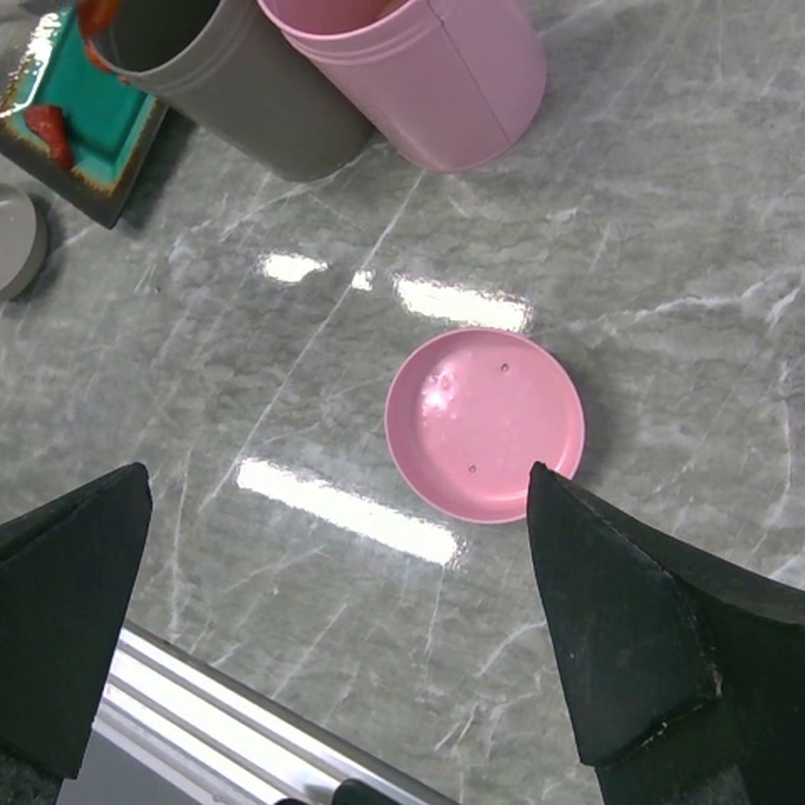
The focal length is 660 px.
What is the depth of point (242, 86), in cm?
34.3
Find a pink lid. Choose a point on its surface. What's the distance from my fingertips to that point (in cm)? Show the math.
Where the fingertips would meet: pixel (334, 481), depth ≈ 14.9 cm
Pink lid: pixel (482, 403), depth ≈ 38.6 cm
Ahead = object depth - fingertip depth = 38.6 - 14.9 = 23.7 cm
Right of the fingertips ≈ 7.8 cm
Down from the fingertips ≈ -1.6 cm
Distance = √(ahead² + right² + down²) = √(23.7² + 7.8² + (-1.6)²) = 25.0 cm
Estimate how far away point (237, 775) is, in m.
0.463
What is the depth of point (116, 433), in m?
0.526
